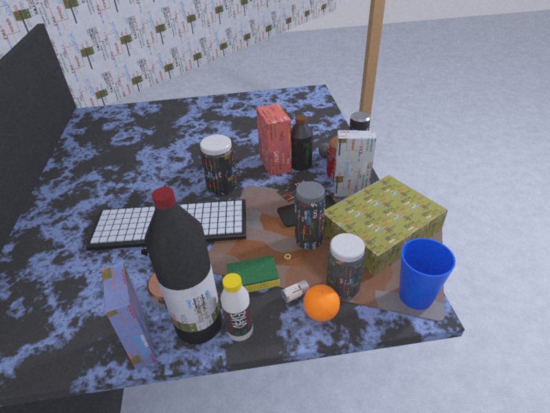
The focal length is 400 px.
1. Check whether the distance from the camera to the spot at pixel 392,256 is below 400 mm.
nope
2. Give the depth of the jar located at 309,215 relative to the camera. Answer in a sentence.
It's roughly 810 mm from the lens.
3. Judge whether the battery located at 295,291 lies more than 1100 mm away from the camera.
nope
